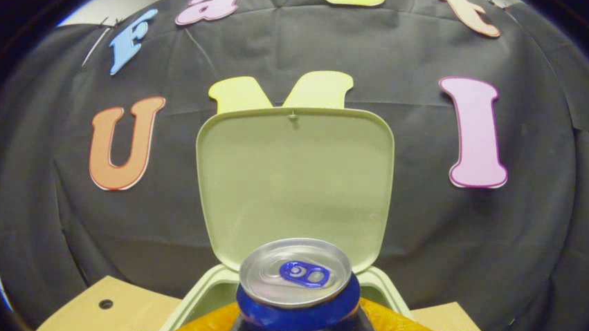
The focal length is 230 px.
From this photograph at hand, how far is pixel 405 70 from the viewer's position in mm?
435

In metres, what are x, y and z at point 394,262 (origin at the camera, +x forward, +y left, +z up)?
(0.418, -0.227, -0.240)

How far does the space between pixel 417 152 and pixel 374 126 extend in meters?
0.289

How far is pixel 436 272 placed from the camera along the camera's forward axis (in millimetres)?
400

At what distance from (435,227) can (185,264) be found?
2.070 ft

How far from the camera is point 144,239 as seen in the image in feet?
1.590

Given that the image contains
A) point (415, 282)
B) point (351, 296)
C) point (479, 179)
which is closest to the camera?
point (351, 296)

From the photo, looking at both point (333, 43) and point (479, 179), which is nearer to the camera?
point (479, 179)

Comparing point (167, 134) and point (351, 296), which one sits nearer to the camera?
point (351, 296)

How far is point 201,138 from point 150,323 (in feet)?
1.844

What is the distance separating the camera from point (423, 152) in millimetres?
413

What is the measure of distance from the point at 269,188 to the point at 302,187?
0.032 metres

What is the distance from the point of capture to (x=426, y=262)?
0.405 m

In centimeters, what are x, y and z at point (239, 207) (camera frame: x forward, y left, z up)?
(21.3, 5.5, -4.6)

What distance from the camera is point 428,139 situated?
16.19 inches

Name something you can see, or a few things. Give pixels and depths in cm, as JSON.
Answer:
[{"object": "garbage bin", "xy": [206, 290], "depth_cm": 18.1}, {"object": "pop can", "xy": [297, 307], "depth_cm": 7.3}]

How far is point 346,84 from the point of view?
46.3 centimetres

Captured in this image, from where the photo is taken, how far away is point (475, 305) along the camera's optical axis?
13.98 inches
